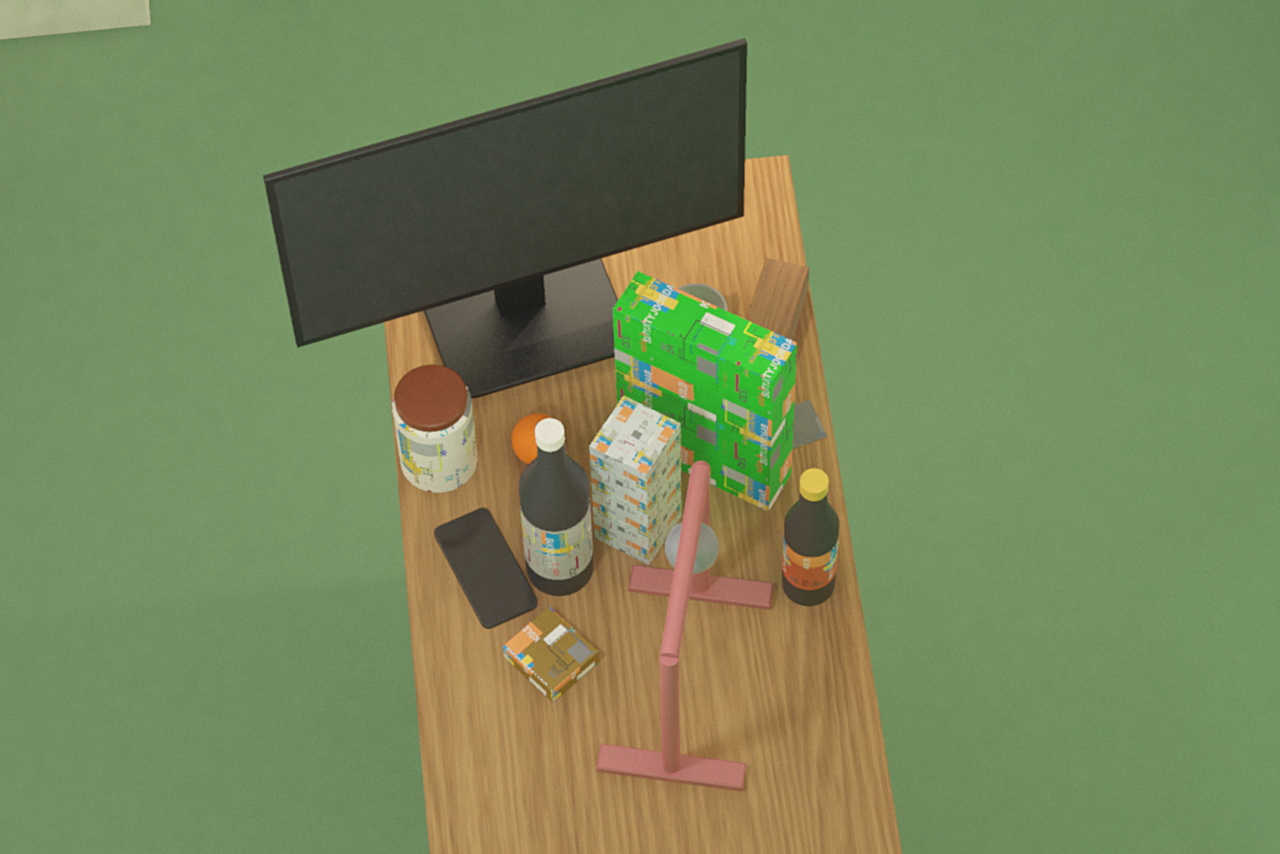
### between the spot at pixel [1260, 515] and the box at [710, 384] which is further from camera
I'd go with the spot at pixel [1260, 515].

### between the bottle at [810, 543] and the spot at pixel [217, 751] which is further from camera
I'd go with the spot at pixel [217, 751].

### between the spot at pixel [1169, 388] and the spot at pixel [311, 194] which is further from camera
I'd go with the spot at pixel [1169, 388].

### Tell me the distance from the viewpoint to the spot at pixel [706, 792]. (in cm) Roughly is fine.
Roughly 366 cm from the viewpoint.

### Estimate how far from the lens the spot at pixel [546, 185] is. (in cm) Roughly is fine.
The depth is 375 cm.

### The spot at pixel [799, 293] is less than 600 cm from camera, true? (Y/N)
Y.

